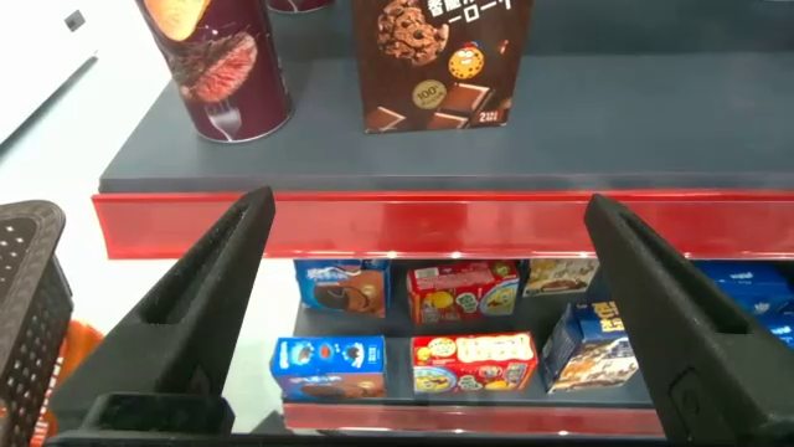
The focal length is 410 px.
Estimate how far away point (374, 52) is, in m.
0.207
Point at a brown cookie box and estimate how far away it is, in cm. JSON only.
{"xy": [442, 56], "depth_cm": 20.9}
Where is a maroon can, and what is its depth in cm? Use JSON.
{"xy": [223, 62], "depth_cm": 20.9}
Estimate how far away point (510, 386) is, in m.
0.495
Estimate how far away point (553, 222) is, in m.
0.217
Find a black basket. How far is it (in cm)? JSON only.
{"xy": [25, 309], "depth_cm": 25.3}
